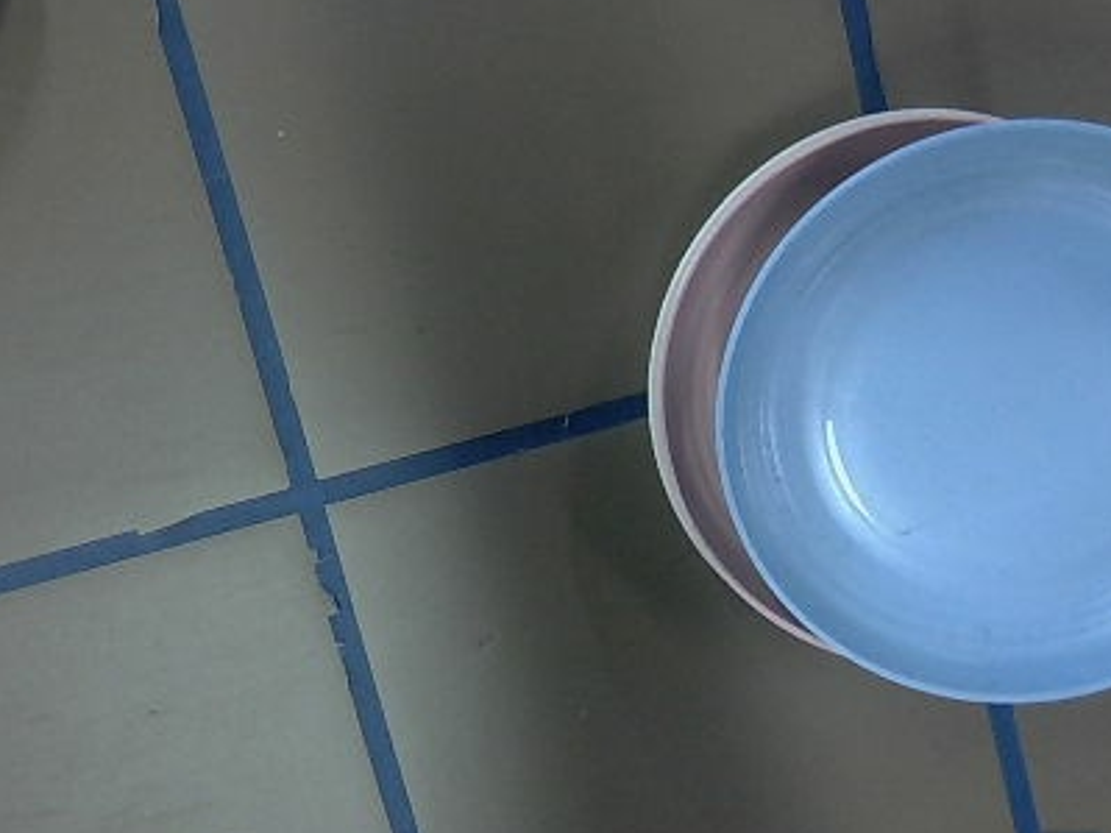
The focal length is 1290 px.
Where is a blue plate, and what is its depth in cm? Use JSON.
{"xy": [1020, 449], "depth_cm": 44.3}
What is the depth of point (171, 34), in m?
0.46
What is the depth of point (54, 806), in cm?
49.6
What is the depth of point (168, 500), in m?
0.48
